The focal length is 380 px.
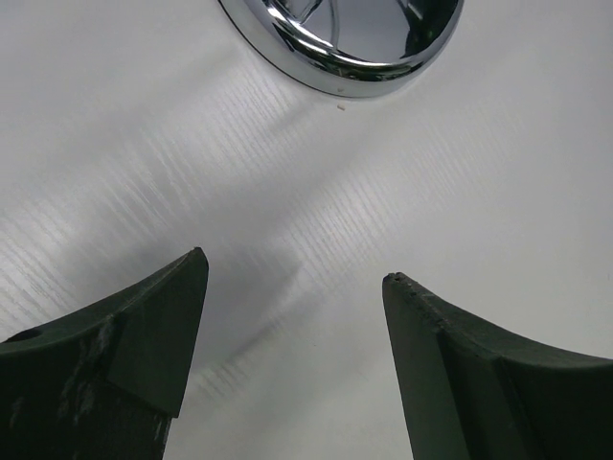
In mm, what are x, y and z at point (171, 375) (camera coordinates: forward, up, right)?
(117, -44, -43)

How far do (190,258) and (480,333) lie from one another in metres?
0.097

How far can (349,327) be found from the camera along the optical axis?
7.82 inches

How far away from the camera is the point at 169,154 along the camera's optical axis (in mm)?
161

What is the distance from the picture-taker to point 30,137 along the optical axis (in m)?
0.140

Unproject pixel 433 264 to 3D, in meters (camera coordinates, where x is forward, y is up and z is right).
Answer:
(0.222, -0.018, 0.074)

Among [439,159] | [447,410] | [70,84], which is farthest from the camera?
[439,159]

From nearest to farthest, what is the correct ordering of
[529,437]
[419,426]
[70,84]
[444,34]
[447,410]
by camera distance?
[529,437]
[447,410]
[419,426]
[70,84]
[444,34]

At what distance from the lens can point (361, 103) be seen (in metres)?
0.200

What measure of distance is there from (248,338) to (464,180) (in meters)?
0.159

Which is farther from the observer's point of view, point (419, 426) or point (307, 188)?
point (307, 188)

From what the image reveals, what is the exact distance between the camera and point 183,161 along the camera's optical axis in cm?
16.3

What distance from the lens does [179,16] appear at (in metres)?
0.162

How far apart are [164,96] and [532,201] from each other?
0.790 ft

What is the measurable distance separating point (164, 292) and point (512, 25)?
0.276m

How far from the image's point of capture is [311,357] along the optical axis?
0.190m

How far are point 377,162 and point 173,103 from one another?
4.21 inches

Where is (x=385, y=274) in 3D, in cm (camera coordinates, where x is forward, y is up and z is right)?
(20.8, -2.2, 4.2)

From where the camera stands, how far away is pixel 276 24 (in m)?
0.164

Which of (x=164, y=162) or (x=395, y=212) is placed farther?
(x=395, y=212)

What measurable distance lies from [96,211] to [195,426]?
0.103 metres

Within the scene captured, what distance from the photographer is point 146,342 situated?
9.8 cm

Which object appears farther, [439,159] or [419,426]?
[439,159]
